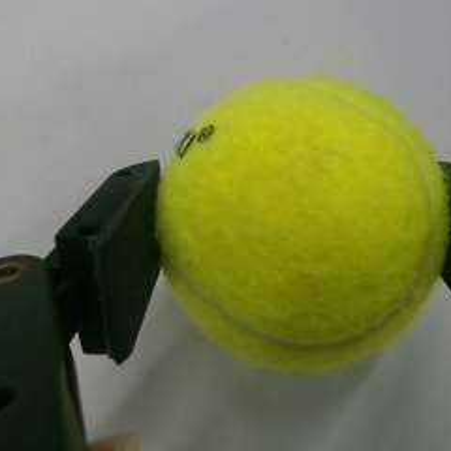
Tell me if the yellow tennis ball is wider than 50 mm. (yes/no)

Yes.

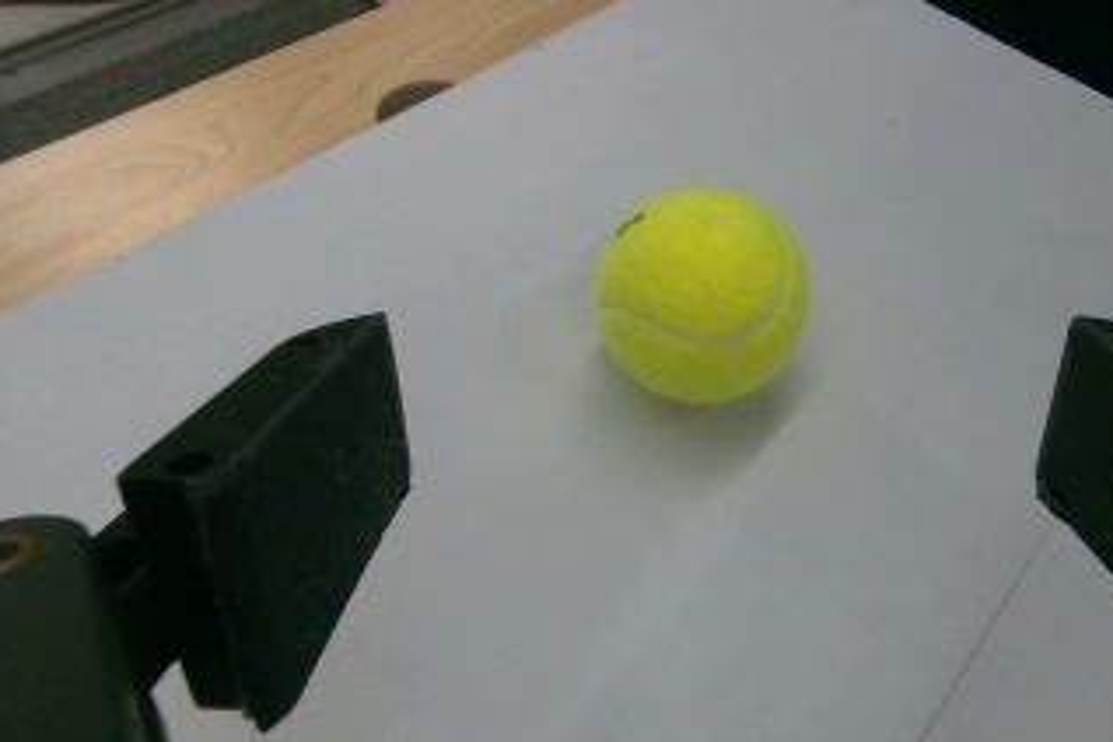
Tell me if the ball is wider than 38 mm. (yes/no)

Yes.

